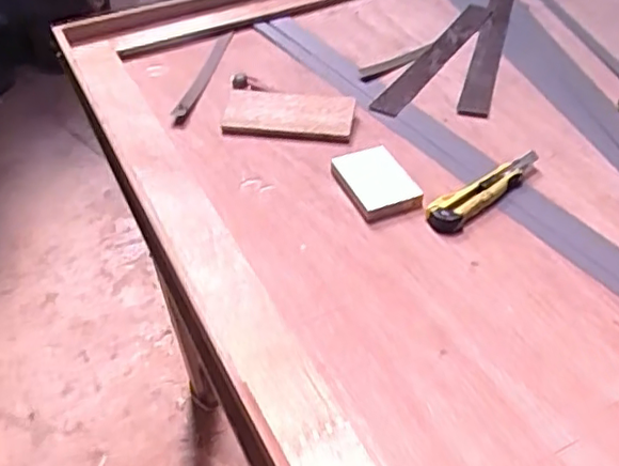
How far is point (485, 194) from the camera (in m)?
0.810
